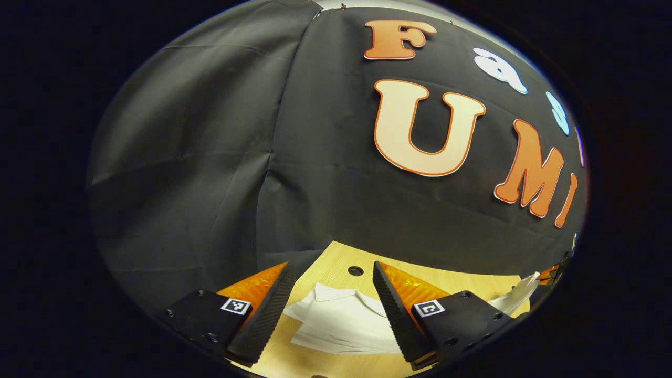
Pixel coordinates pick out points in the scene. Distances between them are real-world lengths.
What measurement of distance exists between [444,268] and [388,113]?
67.7cm

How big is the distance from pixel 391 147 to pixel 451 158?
18.3 centimetres

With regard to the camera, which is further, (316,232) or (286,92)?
(316,232)

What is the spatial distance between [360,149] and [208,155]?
452 mm

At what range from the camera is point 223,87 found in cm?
28.6

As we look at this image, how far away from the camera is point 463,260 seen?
46.0cm

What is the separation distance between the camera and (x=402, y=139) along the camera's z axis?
0.439 m

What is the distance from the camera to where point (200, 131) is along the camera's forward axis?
12.06 inches

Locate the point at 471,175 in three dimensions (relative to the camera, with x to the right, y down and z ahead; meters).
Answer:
(0.397, -0.056, 0.376)

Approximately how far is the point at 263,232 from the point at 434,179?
630 millimetres

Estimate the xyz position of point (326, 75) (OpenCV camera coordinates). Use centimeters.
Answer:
(-3.3, -43.6, 42.5)

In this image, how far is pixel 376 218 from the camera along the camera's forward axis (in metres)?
0.563

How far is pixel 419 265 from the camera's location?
1.869 ft

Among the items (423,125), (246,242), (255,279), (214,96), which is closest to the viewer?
(255,279)

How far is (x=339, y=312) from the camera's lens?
0.350 m

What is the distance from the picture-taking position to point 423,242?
1.700 ft

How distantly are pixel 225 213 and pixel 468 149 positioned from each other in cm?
76.6

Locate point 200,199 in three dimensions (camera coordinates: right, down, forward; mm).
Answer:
(-395, 23, 374)

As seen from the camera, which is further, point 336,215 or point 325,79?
point 336,215

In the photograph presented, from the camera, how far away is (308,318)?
31.0 cm

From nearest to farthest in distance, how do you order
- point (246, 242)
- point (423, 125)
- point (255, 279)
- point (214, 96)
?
1. point (255, 279)
2. point (214, 96)
3. point (423, 125)
4. point (246, 242)

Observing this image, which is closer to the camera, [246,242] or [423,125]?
[423,125]

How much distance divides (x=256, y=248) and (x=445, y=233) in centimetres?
71.7
